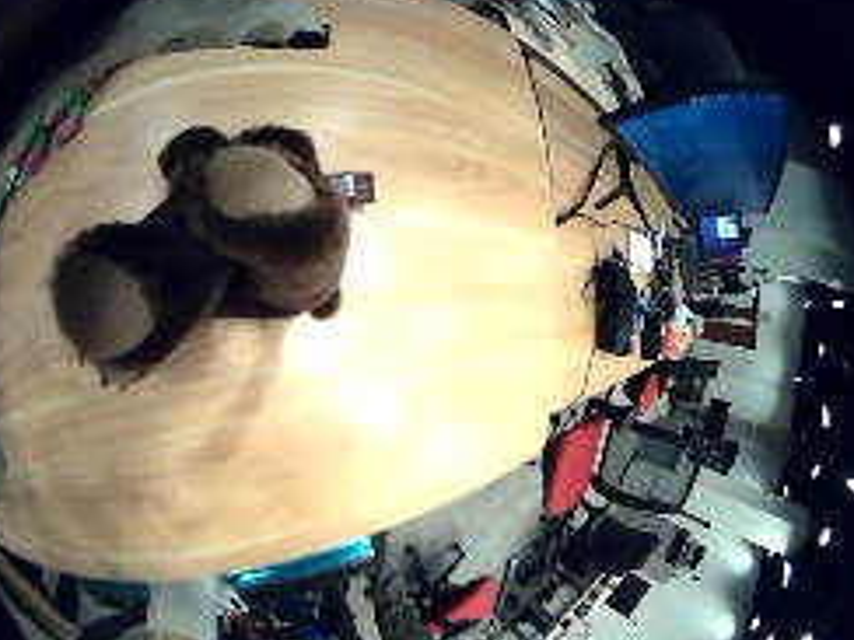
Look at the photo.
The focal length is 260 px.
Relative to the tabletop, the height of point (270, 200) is 13 centimetres.
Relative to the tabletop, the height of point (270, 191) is 13 centimetres.
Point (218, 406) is 0 centimetres above the tabletop.
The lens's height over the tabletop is 22 centimetres.
